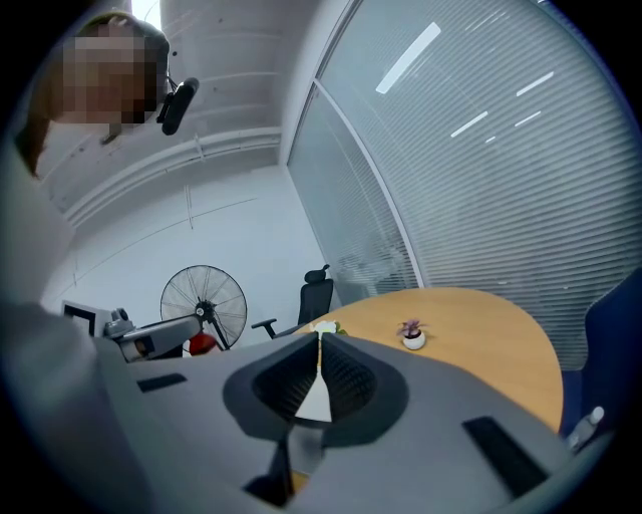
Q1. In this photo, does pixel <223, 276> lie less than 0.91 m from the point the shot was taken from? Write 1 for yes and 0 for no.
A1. 0

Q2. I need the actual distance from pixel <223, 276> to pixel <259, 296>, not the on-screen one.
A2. Roughly 0.45 m

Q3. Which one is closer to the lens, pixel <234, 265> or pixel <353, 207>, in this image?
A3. Pixel <353, 207>

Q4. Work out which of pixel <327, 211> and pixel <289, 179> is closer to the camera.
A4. Pixel <327, 211>

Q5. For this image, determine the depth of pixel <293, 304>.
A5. Roughly 1.67 m

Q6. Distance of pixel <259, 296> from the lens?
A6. Roughly 1.59 m

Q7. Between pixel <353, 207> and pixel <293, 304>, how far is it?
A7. Roughly 1.24 m

